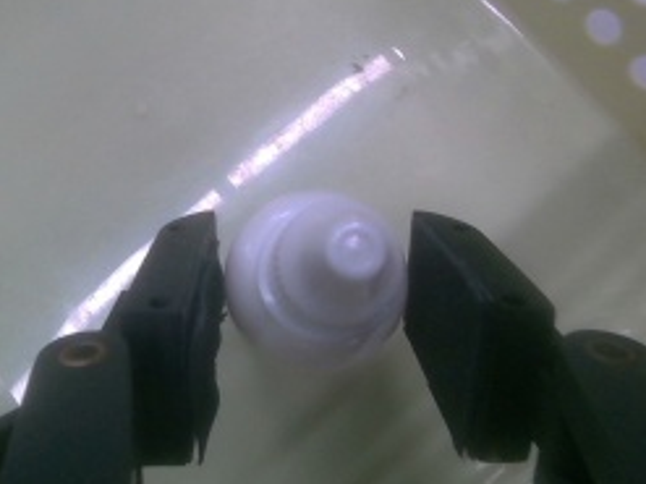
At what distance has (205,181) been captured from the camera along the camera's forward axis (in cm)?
14.9

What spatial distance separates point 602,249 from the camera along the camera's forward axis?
0.516 ft

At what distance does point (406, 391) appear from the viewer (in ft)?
0.48

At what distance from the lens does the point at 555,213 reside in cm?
15.7

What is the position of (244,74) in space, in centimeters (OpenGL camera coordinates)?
(-2.2, 4.6, -15.4)

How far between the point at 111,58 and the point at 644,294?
0.509ft

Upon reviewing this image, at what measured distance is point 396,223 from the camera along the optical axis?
6.03 inches

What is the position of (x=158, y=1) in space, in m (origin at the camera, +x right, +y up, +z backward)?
(-0.047, 0.068, -0.154)

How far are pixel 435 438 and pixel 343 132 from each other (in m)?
0.08

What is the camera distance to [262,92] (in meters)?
0.15

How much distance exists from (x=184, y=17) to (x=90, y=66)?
3.0 centimetres

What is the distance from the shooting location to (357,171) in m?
0.15

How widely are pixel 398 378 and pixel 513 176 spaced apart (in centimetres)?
6.2

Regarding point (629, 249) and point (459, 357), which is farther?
point (629, 249)

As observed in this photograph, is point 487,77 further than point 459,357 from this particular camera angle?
Yes

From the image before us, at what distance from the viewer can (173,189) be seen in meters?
0.15
